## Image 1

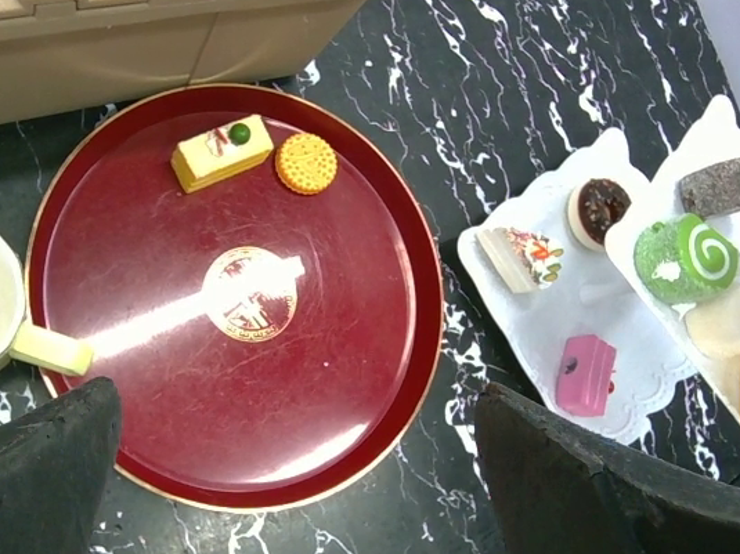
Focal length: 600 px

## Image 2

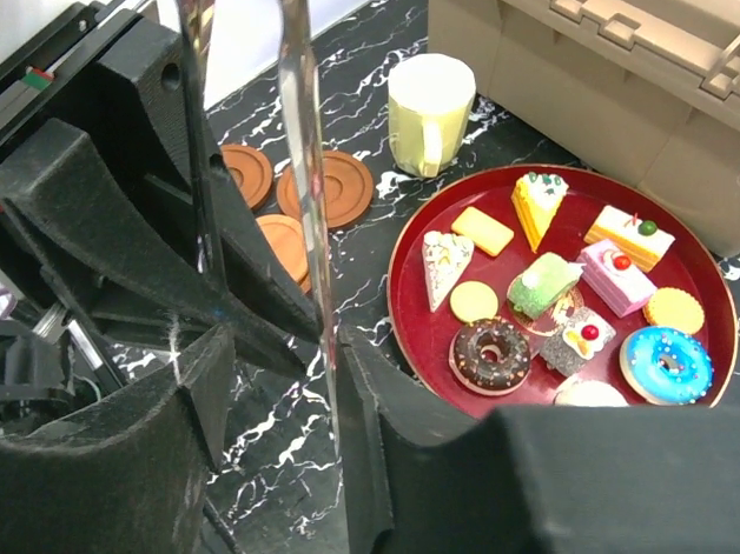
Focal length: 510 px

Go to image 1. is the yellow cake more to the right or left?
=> left
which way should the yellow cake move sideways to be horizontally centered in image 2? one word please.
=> left
